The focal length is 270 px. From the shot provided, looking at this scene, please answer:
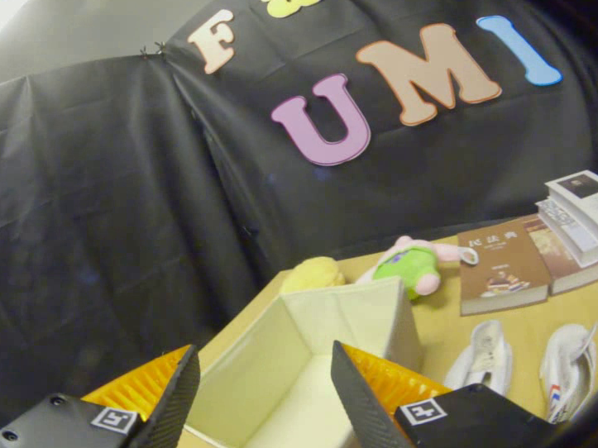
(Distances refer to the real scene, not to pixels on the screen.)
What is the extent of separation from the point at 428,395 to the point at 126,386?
12.1 cm

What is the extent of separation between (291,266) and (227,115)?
0.77m

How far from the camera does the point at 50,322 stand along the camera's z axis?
0.46 meters

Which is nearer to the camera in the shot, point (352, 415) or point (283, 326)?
point (352, 415)

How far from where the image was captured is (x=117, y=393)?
0.217ft

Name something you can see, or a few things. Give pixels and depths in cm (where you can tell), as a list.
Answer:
- cream fabric storage box [366, 312]: 32.8 cm
- brown book [504, 267]
- yellow plush toy [312, 273]: 62.0 cm

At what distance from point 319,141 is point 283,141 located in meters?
0.14

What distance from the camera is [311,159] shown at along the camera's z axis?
932 millimetres

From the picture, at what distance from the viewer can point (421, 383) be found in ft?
0.28

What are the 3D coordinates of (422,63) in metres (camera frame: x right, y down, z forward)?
(0.386, -0.555, 0.610)

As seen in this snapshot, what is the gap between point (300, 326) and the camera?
1.272 ft

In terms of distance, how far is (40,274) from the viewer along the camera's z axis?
483 mm

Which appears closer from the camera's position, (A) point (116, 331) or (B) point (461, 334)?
(B) point (461, 334)

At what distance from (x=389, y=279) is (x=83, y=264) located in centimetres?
79.0

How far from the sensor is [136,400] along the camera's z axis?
65 mm

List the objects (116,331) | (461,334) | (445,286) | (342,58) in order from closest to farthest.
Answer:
(461,334)
(445,286)
(116,331)
(342,58)

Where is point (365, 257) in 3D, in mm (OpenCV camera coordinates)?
(193, 108, 767)

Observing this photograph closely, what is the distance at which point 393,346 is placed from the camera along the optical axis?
20.9 centimetres
